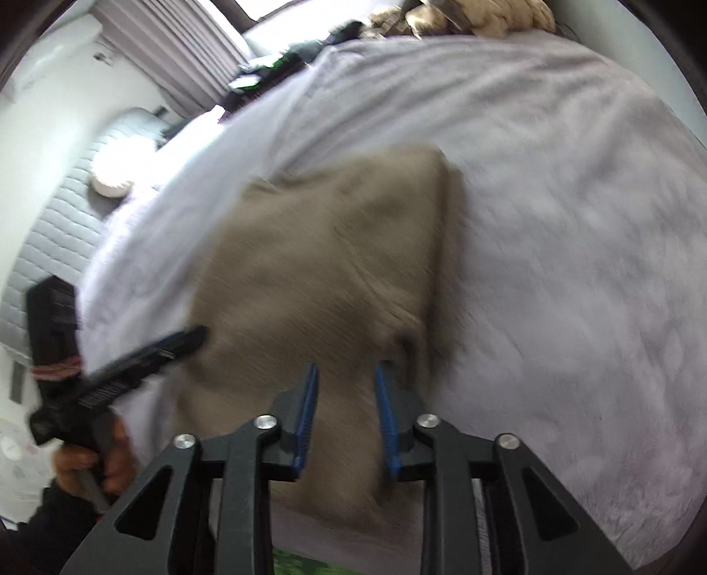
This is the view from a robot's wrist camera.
Camera-to-surface at (482, 254) range (centimeters)? A rough figure will do. Digits only.
Answer: 15
Camera-to-surface at (526, 290) range (centimeters)? A rough figure will do. Digits only.
Answer: 13
Camera-to-surface at (459, 258) range (centimeters)? A rough figure will do. Digits only.
Answer: 16
Camera-to-surface at (296, 412) range (centimeters)? A rough figure will do. Digits only.
Answer: 8
Camera-to-surface at (141, 295) range (centimeters)? A rough figure will do. Digits only.
Answer: 35
Camera-to-surface at (437, 232) range (centimeters)? A rough figure will do. Digits only.
Answer: 14
Estimate the distance from the camera to the surface at (193, 368). (Unit: centimeters) A rough figure will do. Digits only.
Answer: 16
Work out how far the surface at (437, 232) is from the surface at (193, 368). (Unit: centimeters) A rough figure will do. Digits only.
Answer: 18
